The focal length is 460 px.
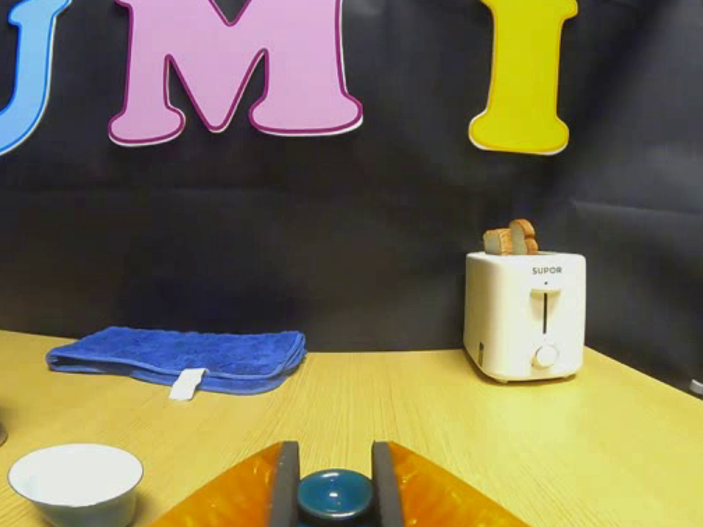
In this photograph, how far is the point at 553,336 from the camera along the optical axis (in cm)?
44.0

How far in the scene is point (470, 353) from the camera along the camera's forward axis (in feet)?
1.886

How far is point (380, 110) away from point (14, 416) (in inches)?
23.94

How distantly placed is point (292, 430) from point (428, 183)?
40.3 cm

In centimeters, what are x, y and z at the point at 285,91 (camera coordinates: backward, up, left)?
(-56.4, 26.6, 8.9)

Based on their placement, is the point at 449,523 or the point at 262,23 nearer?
the point at 449,523

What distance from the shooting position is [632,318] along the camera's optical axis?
0.550 meters

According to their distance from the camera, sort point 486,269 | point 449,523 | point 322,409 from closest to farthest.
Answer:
point 449,523 < point 322,409 < point 486,269

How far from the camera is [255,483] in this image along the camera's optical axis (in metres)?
0.115

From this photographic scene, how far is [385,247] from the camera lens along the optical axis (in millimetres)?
628

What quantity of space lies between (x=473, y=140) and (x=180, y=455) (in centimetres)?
53.9

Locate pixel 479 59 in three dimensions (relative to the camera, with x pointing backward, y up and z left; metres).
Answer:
(-0.540, 0.317, -0.179)

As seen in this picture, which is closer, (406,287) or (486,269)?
(486,269)

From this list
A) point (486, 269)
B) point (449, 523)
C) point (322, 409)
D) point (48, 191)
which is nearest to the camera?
point (449, 523)

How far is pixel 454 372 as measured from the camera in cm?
53.9

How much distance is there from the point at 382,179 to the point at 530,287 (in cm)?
26.8

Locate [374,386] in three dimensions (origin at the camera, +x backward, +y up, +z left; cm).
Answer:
(-50.5, -16.4, -2.8)

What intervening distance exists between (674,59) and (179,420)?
32.46 inches

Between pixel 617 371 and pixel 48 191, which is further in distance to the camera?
pixel 48 191

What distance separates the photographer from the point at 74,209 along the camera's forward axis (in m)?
0.602

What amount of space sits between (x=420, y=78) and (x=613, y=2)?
13.79 inches

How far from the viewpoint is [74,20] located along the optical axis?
20.52 inches

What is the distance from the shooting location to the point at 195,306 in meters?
0.651
